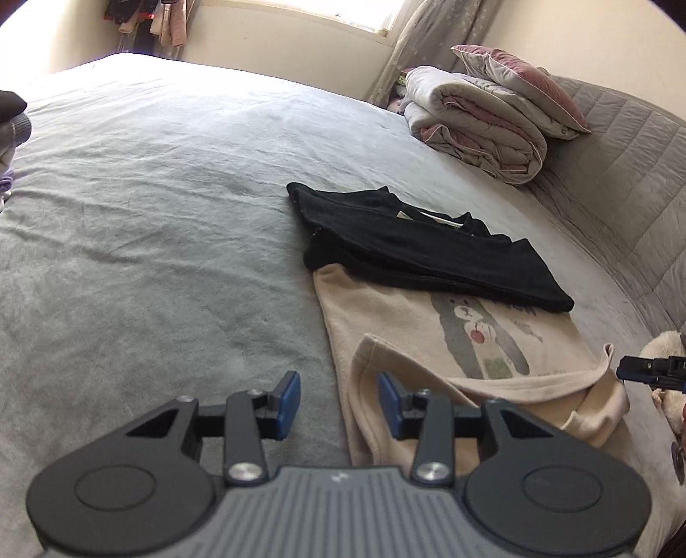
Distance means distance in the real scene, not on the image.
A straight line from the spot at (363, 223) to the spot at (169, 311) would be 0.21 metres long.
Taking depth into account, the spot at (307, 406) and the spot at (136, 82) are 0.97 metres apart.
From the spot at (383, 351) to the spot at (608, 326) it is 0.56 metres.
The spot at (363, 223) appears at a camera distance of 0.32 metres.
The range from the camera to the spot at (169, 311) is 0.18 metres.
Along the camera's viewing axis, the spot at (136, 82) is 0.61 metres out.
